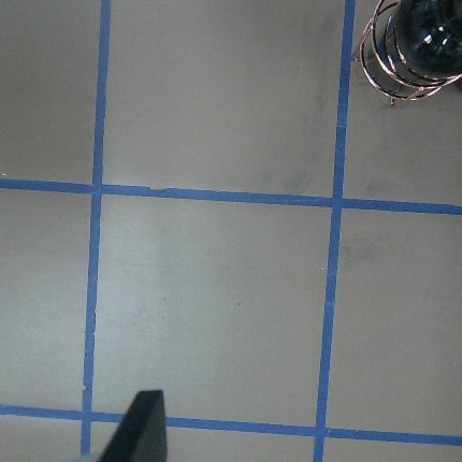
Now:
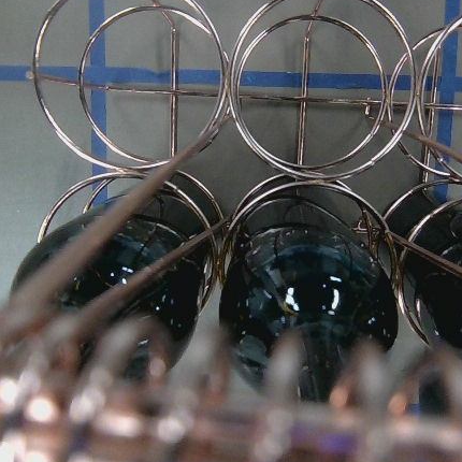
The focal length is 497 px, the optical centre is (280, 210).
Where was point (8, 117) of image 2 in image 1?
out of view
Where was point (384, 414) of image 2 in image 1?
on the gripper
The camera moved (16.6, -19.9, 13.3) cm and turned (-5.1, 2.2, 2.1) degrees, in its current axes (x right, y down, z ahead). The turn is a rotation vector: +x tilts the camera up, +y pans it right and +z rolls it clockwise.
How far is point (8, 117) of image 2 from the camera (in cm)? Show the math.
Match in image 1: out of view, so can't triangulate
Depth by eye ≈ 33.6 cm
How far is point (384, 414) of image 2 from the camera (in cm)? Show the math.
Match in image 1: it moves with the camera, so can't triangulate
Depth by eye ≈ 13.4 cm
